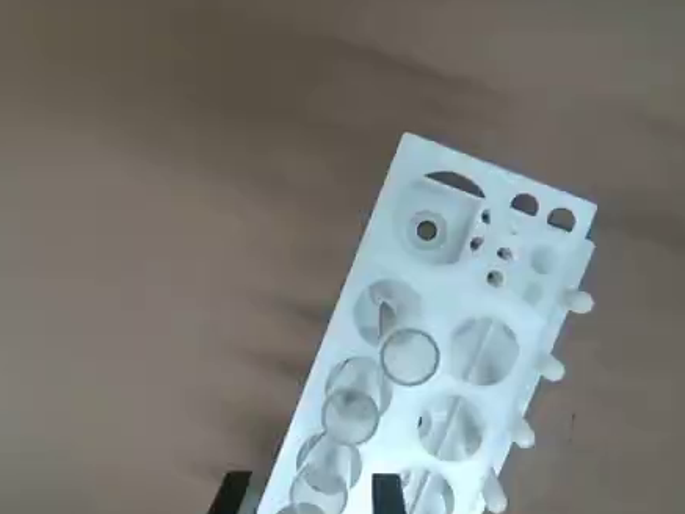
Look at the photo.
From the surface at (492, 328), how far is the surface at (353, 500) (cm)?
~7.1 centimeters
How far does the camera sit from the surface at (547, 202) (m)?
I'd say 0.182 meters.
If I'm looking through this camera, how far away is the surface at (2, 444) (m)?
Looks like 0.315 meters.
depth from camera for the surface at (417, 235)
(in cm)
Roughly 17.7 centimeters from the viewpoint.
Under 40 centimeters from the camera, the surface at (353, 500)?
Yes
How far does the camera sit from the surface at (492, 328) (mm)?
I'd say 177 millimeters.
